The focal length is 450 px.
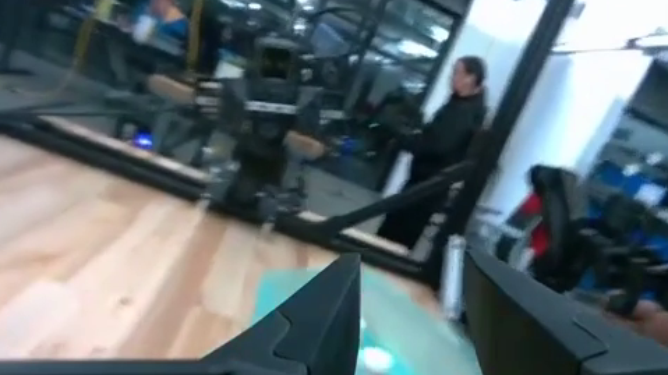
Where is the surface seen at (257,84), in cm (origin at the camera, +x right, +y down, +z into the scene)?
(-9.2, -12.6, 56.1)

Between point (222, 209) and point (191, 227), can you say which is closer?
point (191, 227)

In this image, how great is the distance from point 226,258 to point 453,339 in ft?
1.013

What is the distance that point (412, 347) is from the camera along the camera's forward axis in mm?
532

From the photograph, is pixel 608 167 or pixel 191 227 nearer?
pixel 191 227

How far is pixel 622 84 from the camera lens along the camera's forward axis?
377.4 cm

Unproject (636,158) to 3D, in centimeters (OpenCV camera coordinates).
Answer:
(278.2, -27.1, 393.0)

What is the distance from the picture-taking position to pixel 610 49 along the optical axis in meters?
3.453

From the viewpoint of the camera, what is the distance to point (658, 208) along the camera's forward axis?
3935mm

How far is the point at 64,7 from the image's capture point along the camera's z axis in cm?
356.3

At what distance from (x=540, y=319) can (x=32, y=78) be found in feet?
14.522

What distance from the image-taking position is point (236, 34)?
12.167ft

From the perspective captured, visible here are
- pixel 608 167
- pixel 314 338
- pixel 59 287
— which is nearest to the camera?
pixel 314 338

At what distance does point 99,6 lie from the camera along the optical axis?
139.77 inches

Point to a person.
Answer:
(455, 119)

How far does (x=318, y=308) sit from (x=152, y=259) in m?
0.507

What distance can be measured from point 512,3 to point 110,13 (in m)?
3.496

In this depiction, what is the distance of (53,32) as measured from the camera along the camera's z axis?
3648 mm
